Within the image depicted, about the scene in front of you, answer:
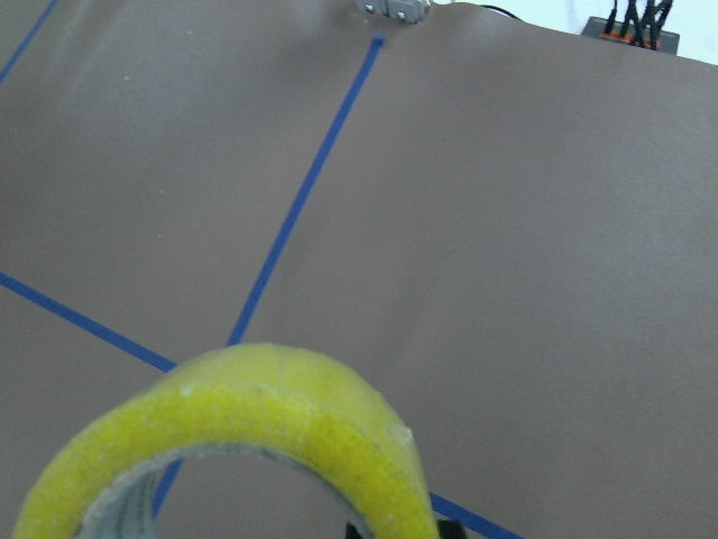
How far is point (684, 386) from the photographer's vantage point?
1.143ft

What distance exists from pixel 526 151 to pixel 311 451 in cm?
38.7

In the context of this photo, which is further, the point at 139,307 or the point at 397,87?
the point at 397,87

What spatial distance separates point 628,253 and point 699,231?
53mm

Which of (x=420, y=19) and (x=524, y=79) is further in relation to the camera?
(x=420, y=19)

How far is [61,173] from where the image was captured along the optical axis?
523 mm

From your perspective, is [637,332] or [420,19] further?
[420,19]

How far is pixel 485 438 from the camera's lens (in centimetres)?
36.1

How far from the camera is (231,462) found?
387mm

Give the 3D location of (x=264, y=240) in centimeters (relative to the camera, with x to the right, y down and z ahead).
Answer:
(-8.3, -2.3, 45.0)

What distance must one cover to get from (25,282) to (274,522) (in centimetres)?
32.4

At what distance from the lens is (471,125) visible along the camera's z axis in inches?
17.79

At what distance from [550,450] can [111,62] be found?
0.574 m

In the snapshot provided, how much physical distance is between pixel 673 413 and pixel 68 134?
598mm

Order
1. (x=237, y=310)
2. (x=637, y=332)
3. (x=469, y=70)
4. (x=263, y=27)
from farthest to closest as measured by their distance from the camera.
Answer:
1. (x=263, y=27)
2. (x=469, y=70)
3. (x=237, y=310)
4. (x=637, y=332)

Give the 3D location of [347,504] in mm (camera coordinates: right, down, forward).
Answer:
(-3, 51, 112)

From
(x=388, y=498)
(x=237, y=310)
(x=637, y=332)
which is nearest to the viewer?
(x=388, y=498)

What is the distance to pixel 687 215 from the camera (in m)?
0.389

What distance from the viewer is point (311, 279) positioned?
0.429 meters

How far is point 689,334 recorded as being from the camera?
360 millimetres

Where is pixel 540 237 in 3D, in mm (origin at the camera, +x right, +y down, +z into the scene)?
(141, -24, 405)

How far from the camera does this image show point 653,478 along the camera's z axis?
1.093 ft

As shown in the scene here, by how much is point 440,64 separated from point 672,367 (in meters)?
0.319
